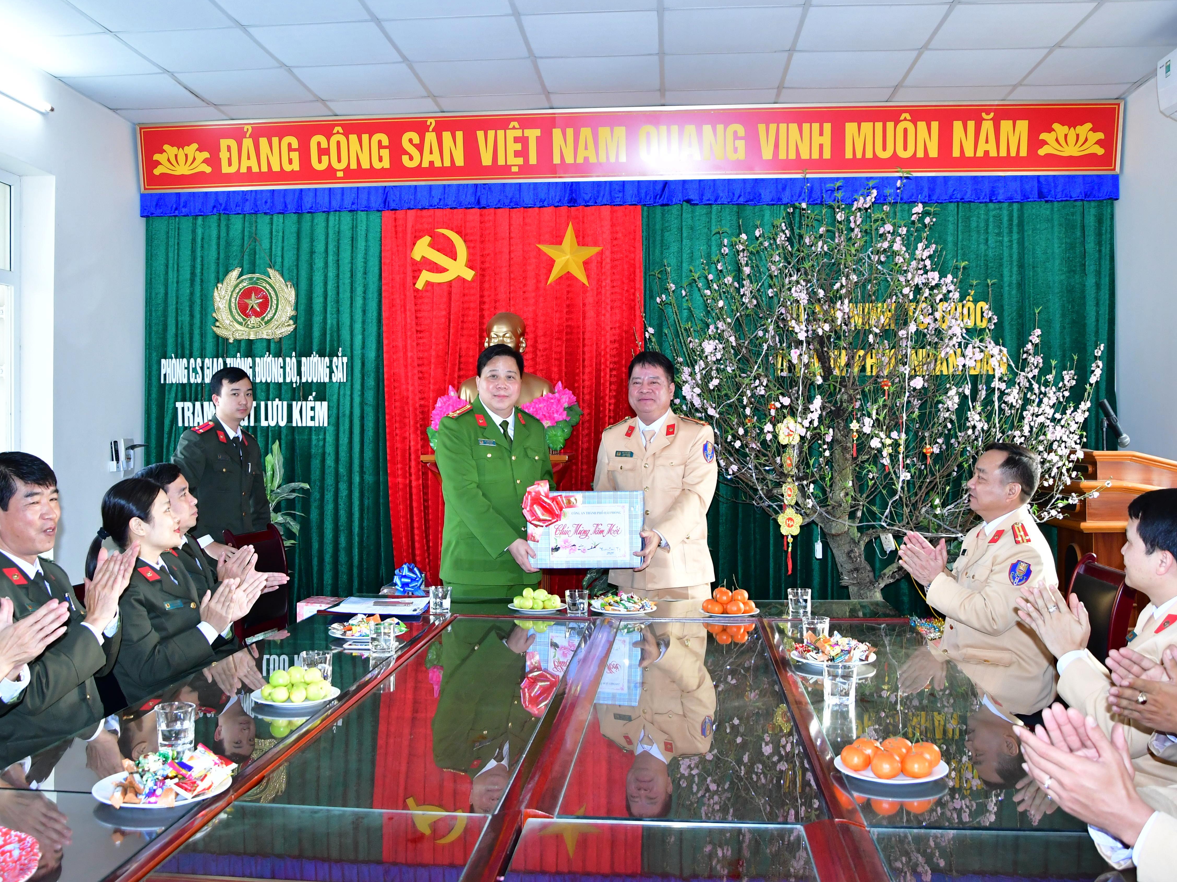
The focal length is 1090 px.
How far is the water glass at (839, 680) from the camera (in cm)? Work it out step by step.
Edge pixels: (841, 662), (841, 704)
Physical size ≈ 9.6 cm
Size in the image = 704 - 662 = 42 px
Distance from the camera = focal length × physical size / size in the image = 1090 × 9.6 / 42 = 249.1 cm
